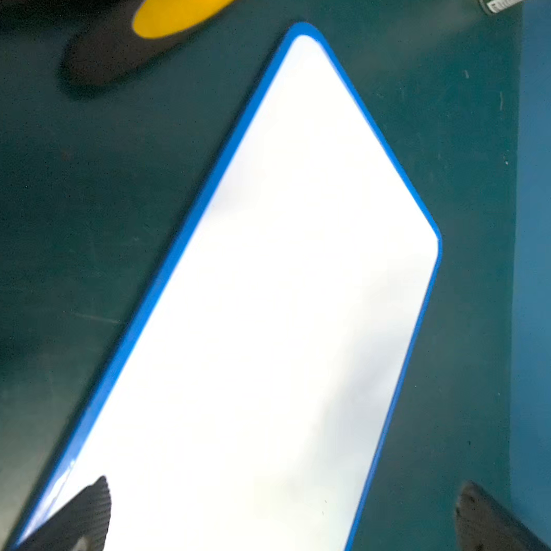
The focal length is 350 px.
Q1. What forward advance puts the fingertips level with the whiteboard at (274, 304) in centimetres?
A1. 10.4 cm

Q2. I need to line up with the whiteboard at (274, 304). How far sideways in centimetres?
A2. 0.4 cm left

